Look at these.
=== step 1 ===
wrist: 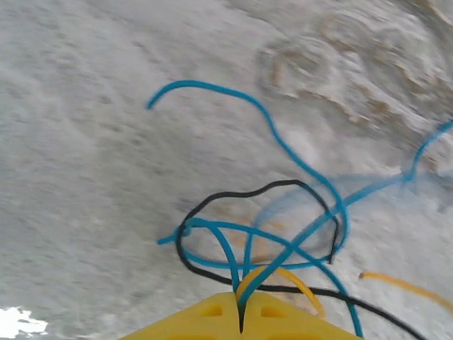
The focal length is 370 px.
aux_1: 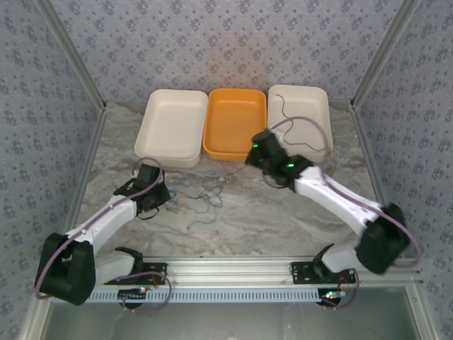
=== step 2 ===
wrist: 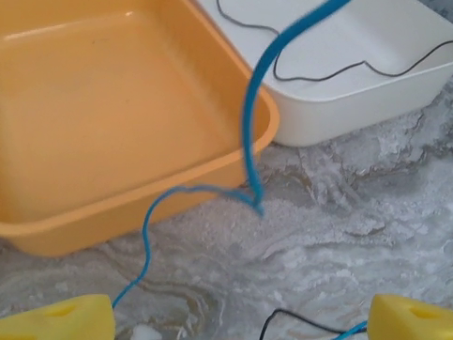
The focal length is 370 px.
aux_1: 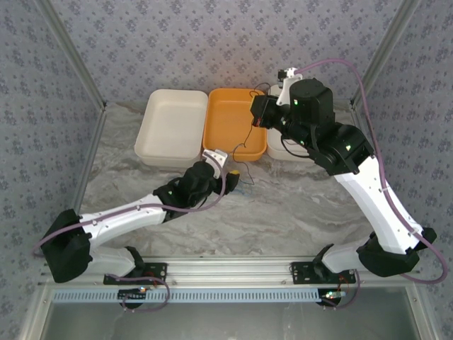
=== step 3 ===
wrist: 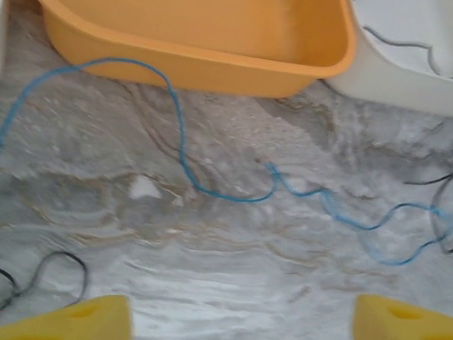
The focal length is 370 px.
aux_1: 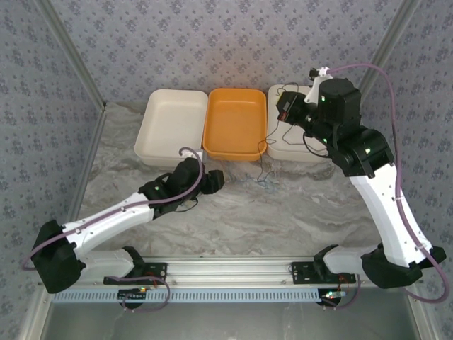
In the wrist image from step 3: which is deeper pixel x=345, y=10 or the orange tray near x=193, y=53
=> pixel x=345, y=10
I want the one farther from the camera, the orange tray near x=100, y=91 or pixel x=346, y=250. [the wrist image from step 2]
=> orange tray near x=100, y=91
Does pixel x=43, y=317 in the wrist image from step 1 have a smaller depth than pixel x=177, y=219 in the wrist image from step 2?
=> Yes
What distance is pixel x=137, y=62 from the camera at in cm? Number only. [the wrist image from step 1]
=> 12.6
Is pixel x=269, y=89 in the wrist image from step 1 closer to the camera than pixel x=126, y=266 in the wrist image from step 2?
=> Yes
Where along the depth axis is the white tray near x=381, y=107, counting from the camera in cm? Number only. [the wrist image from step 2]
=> 37.3
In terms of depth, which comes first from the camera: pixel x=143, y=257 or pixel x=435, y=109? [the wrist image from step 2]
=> pixel x=143, y=257
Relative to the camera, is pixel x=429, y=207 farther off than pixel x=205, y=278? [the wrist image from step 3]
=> Yes
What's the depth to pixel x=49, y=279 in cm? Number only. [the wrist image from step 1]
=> 12.2
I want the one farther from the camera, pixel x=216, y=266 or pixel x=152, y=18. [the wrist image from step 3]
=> pixel x=152, y=18
